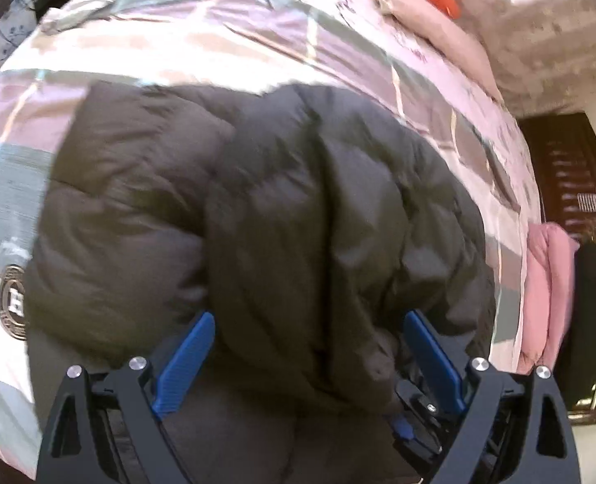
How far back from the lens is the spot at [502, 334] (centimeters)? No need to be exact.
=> roughly 49 centimeters
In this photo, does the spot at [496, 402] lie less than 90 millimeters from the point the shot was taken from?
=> yes
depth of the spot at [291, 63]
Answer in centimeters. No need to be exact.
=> roughly 32 centimeters
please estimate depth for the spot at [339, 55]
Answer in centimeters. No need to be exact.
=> roughly 37 centimeters
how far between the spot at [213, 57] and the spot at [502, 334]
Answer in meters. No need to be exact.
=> roughly 0.88 meters
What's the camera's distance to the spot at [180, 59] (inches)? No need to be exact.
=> roughly 10 inches
